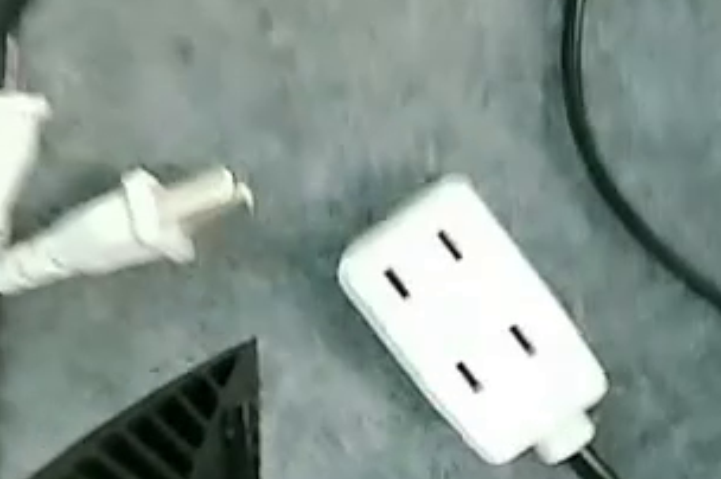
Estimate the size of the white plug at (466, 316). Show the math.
Physical size ≈ 5.8 cm
Edges: (392, 216), (570, 457)
Size in the image = sqrt((570 - 392)^2 + (457 - 216)^2) = 300 px
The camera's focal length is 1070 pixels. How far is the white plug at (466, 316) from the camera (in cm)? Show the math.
Distance = focal length * physical size / size in the image = 1070 * 5.8 / 300 = 20.7 cm
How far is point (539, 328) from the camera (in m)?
0.194
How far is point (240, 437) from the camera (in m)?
0.119
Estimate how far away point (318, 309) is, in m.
0.217
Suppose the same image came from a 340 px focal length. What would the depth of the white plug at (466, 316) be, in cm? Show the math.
Distance = focal length * physical size / size in the image = 340 * 5.8 / 300 = 6.6 cm
